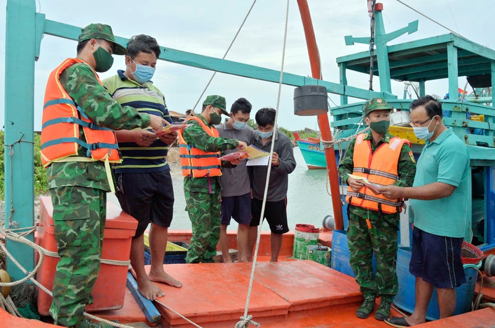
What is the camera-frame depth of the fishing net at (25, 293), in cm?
256.2
